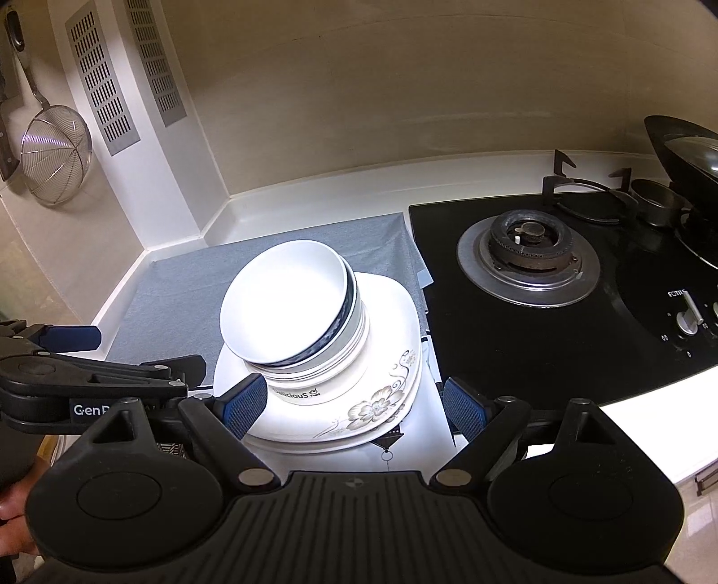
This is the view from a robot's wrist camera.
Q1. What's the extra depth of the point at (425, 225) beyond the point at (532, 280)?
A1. 136 millimetres

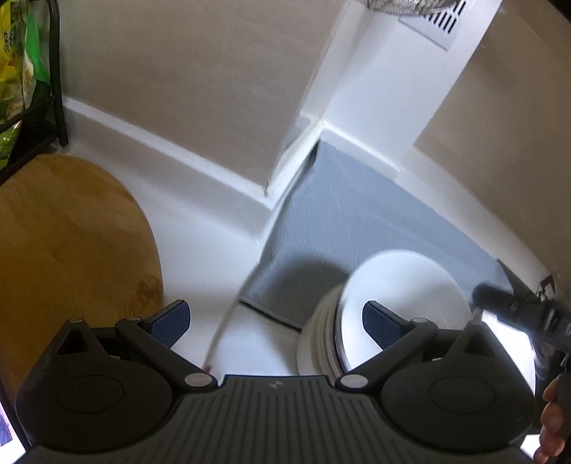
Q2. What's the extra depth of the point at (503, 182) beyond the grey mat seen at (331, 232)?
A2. 99 millimetres

